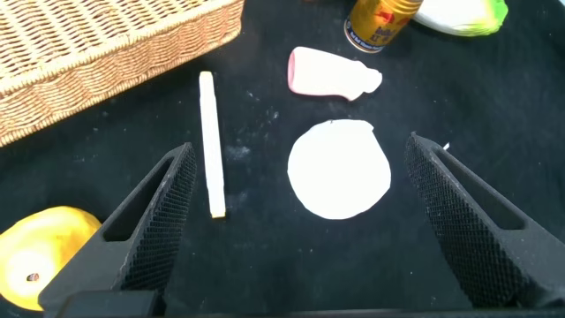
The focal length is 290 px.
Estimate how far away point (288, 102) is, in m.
0.332
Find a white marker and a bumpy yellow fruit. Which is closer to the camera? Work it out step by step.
White marker: pixel (208, 111), depth ≈ 29.0 cm
Bumpy yellow fruit: pixel (44, 239), depth ≈ 17.3 cm
Compare the depths: 17.3 < 29.0
Closer: bumpy yellow fruit
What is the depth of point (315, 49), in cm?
36.7
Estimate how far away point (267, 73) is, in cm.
33.5
